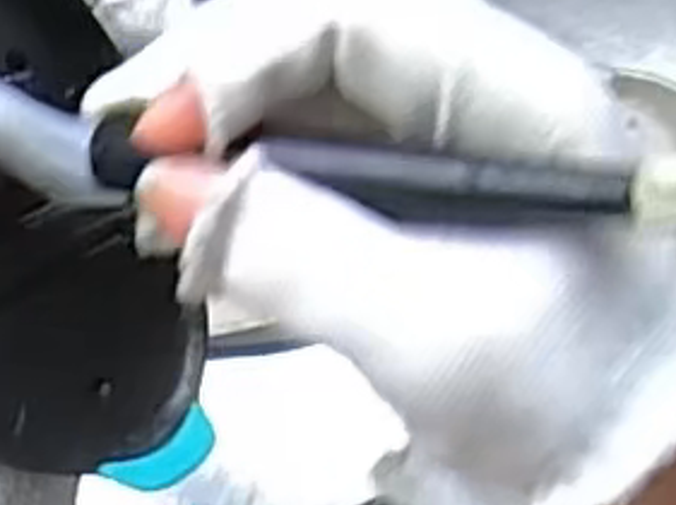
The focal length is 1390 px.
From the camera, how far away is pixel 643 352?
23.8cm

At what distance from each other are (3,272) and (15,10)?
0.06 m

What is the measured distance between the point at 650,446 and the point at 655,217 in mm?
37

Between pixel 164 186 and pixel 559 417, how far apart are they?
3.07 inches

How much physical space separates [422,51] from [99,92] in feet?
0.22

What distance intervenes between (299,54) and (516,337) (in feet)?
0.20

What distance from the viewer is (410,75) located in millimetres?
238

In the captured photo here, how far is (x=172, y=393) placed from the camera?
0.31 metres

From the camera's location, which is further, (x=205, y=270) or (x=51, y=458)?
(x=51, y=458)

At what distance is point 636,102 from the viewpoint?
64.8 centimetres

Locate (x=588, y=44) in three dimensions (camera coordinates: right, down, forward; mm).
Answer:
(124, -104, 695)

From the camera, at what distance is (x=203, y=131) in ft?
0.78

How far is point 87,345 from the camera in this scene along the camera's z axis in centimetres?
30.6

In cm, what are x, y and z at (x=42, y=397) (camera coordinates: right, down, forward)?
(-6.4, 3.1, 29.7)

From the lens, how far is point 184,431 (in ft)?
1.00

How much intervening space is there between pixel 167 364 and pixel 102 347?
0.01m

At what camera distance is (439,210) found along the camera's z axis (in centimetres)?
24.0

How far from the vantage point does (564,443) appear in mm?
234

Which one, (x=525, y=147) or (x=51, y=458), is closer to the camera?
(x=525, y=147)

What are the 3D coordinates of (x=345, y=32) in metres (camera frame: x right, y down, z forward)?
(0.001, -0.038, 0.237)
